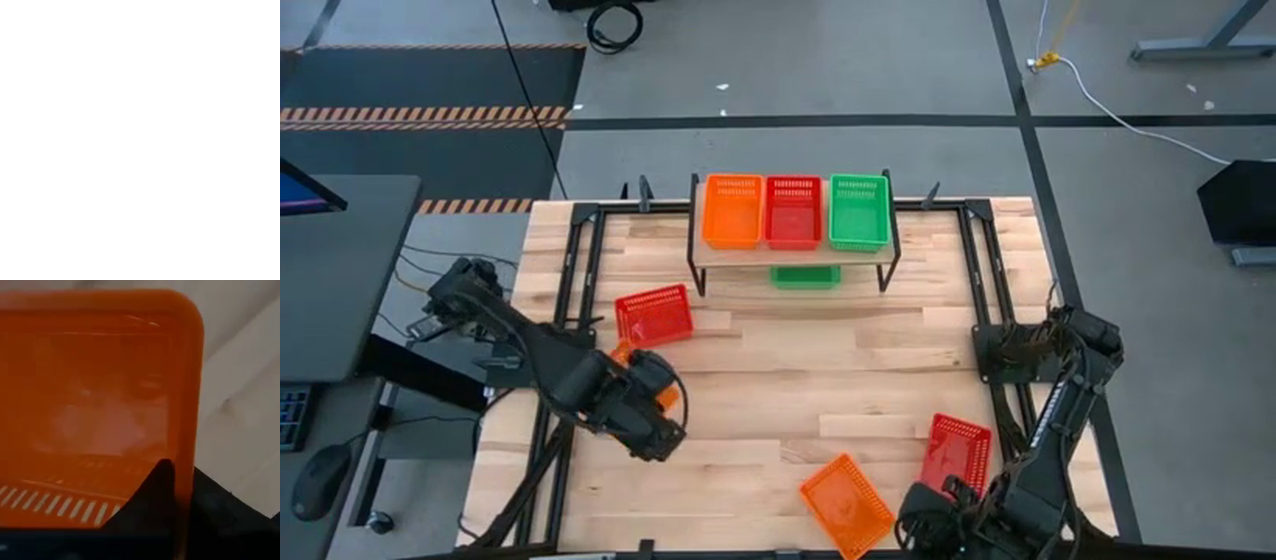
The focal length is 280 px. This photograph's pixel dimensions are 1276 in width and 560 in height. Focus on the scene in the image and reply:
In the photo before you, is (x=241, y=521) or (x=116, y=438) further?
(x=116, y=438)

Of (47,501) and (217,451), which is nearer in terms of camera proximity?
(47,501)

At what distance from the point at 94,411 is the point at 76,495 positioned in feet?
0.184

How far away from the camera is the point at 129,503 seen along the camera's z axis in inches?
2.75

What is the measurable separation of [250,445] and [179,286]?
186 mm

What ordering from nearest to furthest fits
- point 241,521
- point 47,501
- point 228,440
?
point 241,521, point 47,501, point 228,440

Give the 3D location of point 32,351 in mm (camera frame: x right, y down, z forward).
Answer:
(-69, -44, 185)

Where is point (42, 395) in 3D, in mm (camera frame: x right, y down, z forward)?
(-65, -16, 193)

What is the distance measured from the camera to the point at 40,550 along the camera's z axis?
0.034 m

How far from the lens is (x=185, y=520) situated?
8.1 cm

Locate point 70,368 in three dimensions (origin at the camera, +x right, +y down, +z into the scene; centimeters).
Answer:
(-4.5, -3.3, 18.4)

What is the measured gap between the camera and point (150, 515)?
0.208 ft

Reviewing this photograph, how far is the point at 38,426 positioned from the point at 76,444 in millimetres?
29

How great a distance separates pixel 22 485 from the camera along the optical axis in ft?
0.649

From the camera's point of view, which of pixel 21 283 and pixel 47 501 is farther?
pixel 21 283

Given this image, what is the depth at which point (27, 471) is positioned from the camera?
0.676ft

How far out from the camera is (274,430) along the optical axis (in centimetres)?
31.4

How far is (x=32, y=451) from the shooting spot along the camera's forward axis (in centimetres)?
20.5

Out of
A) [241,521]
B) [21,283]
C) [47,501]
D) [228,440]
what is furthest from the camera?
[228,440]

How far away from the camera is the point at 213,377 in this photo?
0.971 ft

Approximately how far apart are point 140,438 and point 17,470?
0.094 meters

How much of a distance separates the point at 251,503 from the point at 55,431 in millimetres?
251

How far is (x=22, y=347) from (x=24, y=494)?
96mm
